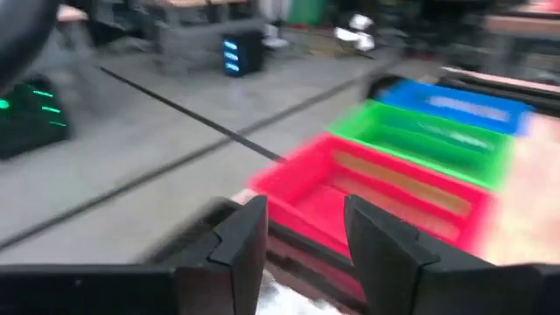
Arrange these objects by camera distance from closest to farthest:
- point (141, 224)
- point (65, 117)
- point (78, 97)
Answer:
point (141, 224)
point (65, 117)
point (78, 97)

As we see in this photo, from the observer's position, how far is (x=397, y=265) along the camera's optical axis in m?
0.068

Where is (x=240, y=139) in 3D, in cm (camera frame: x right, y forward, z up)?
(-32.1, 219.3, 15.7)

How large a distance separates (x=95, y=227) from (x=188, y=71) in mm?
2811

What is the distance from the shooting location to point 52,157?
200.5 cm

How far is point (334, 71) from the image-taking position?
366.8cm

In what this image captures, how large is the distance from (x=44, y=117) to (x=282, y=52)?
3.194m

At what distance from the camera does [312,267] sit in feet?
0.591

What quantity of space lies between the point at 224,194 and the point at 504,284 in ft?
5.398

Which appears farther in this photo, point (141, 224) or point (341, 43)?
point (341, 43)

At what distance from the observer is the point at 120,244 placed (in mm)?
1340

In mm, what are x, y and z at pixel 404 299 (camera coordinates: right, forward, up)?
(29, 65, -32)

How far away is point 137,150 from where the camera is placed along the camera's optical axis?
2.081 metres

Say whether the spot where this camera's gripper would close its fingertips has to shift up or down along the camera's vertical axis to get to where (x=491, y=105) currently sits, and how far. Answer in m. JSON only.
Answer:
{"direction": "up", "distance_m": 0.091}

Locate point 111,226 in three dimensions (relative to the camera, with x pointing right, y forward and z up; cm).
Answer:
(-87.2, 144.1, -34.0)

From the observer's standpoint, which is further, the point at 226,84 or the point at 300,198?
the point at 226,84

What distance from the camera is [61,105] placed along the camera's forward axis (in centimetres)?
221.8

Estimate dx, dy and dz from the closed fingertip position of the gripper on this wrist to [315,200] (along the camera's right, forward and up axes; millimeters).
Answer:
(23, 173, -22)

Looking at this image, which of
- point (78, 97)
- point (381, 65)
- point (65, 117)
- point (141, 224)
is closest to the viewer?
point (141, 224)

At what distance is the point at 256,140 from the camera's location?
7.152 feet

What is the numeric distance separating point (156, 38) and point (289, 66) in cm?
172.8

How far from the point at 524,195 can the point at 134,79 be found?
4019mm

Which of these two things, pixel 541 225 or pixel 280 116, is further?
pixel 280 116

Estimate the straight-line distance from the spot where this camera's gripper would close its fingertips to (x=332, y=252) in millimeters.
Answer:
73

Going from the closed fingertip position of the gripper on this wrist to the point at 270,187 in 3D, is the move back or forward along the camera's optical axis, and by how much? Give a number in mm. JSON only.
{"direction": "forward", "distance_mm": 130}

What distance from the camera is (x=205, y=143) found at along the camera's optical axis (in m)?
2.154

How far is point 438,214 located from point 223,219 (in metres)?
0.177
